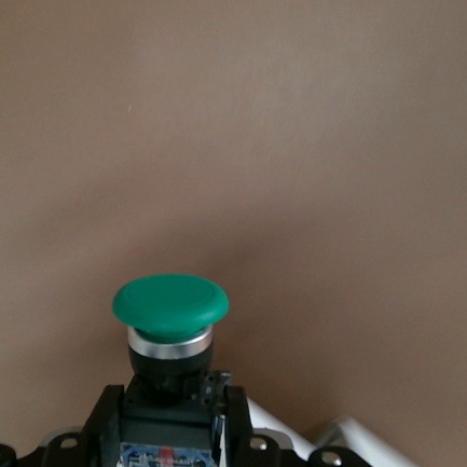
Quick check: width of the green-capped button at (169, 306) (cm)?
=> 3.9 cm
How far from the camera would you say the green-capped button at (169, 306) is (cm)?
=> 13.8 cm
